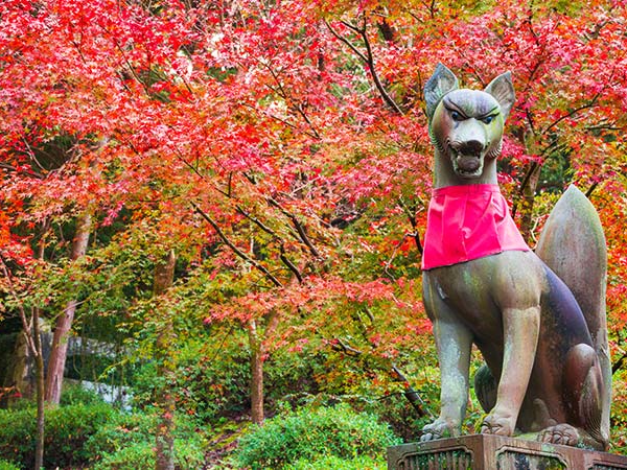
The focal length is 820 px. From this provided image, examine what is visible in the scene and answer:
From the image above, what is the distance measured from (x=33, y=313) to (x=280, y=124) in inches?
230

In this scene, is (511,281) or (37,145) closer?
(511,281)

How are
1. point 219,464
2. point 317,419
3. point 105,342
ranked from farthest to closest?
point 105,342
point 219,464
point 317,419

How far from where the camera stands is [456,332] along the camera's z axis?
371cm

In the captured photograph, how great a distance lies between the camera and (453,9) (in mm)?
7452

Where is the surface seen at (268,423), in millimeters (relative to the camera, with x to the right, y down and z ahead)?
(-607, 2517, 10987)

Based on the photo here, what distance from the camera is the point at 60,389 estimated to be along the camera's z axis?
1552 cm

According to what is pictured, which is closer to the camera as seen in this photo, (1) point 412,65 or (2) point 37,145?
(1) point 412,65

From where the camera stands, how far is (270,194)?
9.04 meters

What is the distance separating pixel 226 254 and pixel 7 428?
21.5ft

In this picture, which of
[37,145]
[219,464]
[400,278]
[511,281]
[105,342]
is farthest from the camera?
[105,342]

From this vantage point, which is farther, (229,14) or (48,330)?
(48,330)

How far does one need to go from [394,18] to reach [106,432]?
28.8 ft

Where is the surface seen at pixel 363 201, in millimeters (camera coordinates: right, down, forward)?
(508, -348, 8471)

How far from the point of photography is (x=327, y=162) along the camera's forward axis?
326 inches

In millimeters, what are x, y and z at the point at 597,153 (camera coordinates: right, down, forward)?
(2490, -720, 7311)

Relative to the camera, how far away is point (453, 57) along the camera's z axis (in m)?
7.20

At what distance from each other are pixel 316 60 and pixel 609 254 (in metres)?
5.12

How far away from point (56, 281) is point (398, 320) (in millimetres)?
5325

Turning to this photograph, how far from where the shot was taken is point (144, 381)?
43.4 ft

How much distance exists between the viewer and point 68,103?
10029mm

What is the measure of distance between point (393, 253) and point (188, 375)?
5.12 m

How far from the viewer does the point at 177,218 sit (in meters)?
9.57
